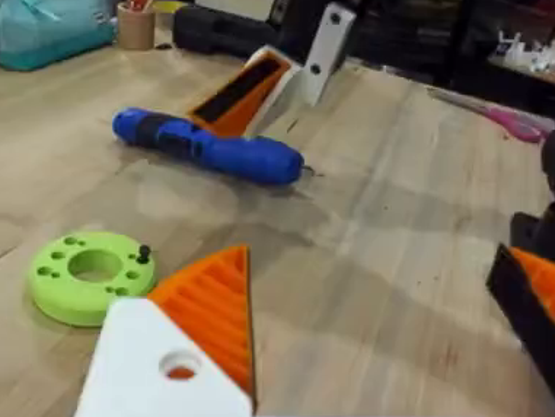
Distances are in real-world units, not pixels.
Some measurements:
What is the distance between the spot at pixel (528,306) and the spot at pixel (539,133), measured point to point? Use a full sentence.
The spot at pixel (528,306) and the spot at pixel (539,133) sit about 74.7 centimeters from each other.
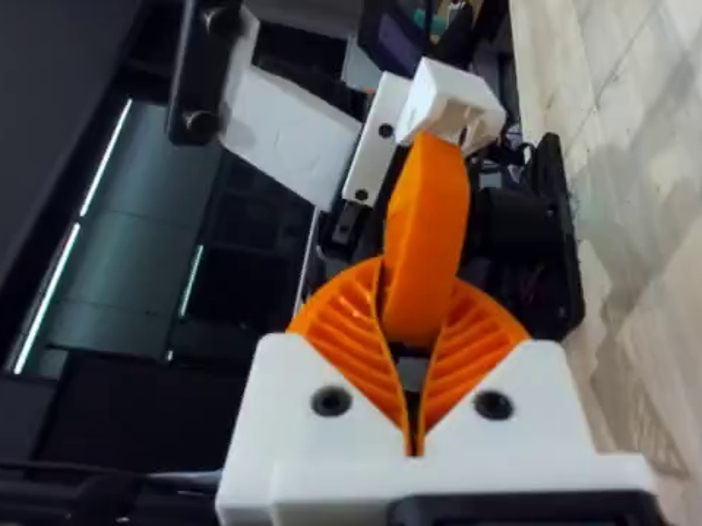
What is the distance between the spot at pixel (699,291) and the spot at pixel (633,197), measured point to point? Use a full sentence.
The spot at pixel (699,291) and the spot at pixel (633,197) sit about 10.2 centimeters from each other.
